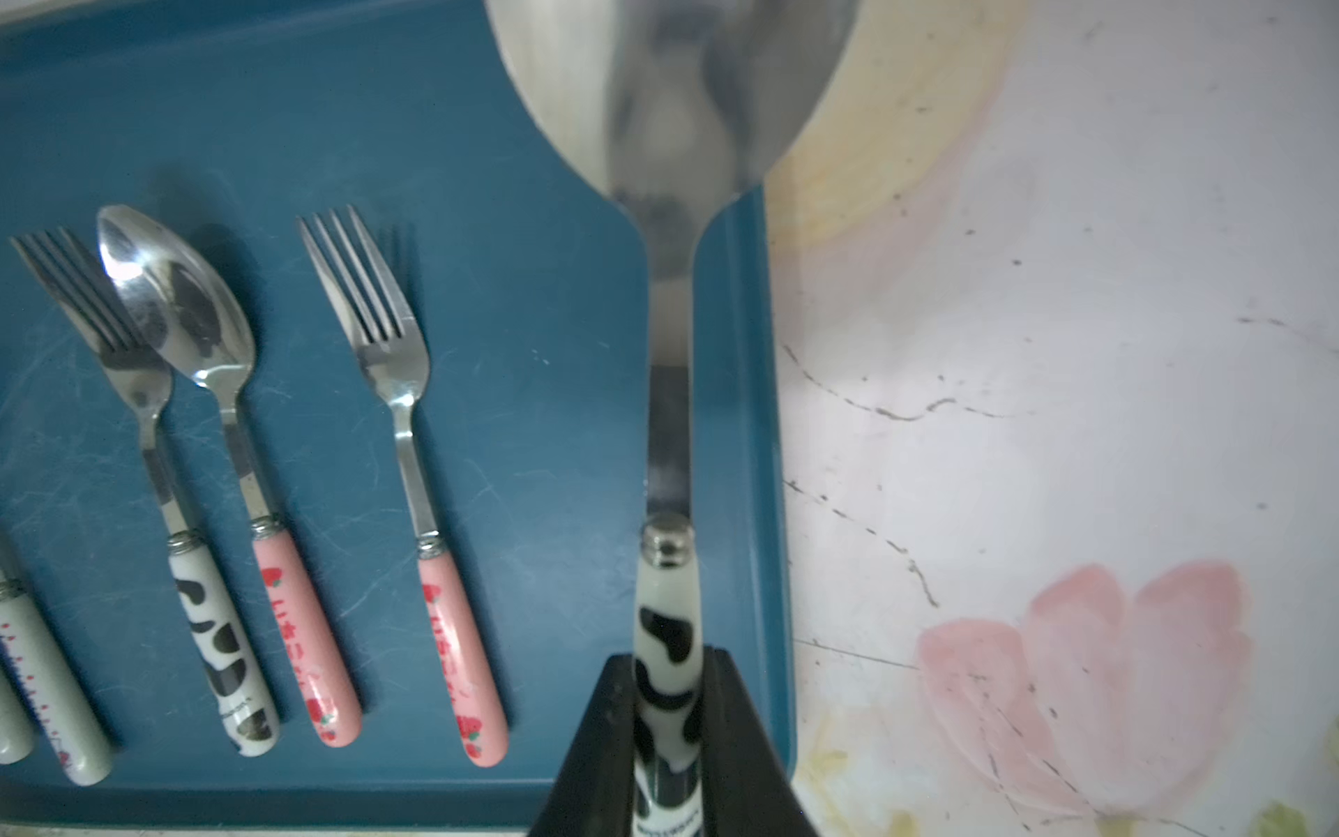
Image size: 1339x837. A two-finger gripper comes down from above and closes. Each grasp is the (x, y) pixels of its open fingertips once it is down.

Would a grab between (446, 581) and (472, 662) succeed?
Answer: No

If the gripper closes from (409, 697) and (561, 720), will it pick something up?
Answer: Yes

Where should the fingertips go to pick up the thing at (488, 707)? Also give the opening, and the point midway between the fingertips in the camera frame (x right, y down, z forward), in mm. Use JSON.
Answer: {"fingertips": [[415, 627], [505, 617]], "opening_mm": 35, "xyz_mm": [-74, 72, 171]}

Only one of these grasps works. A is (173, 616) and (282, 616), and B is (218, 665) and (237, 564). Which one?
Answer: A

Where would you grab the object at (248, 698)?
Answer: [[186, 624], [264, 612]]

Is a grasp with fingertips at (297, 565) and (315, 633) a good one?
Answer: No

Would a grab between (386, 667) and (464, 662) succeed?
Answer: No

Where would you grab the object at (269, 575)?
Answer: [[267, 605], [345, 593]]

